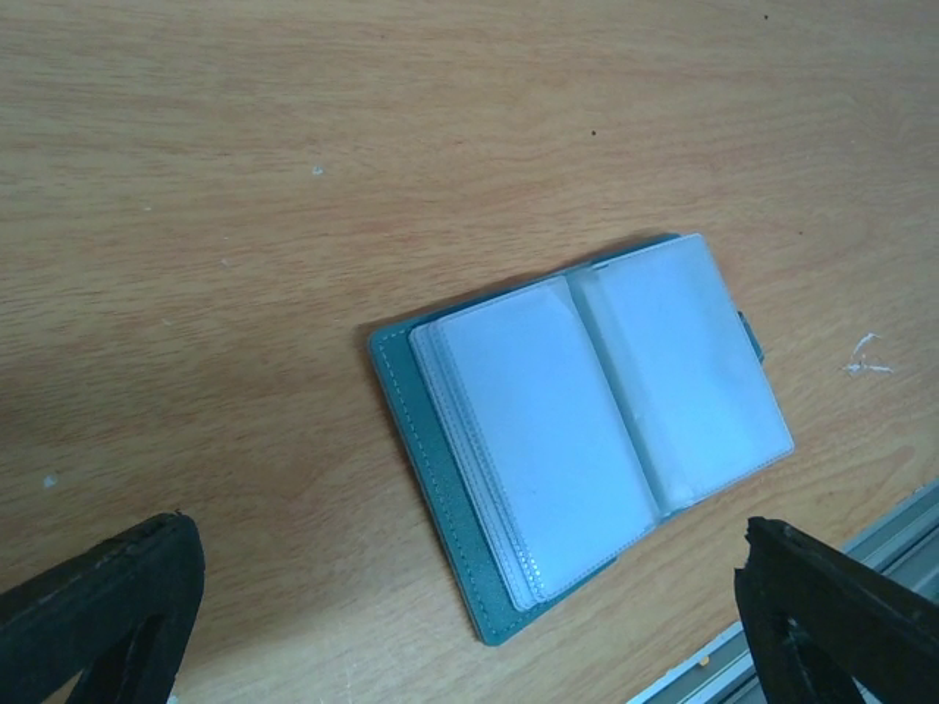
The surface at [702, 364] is 2 cm above the tabletop.
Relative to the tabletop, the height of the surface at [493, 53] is 0 cm.
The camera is 17 cm above the tabletop.
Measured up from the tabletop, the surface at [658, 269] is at 2 cm.
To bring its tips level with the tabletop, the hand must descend 8 cm.
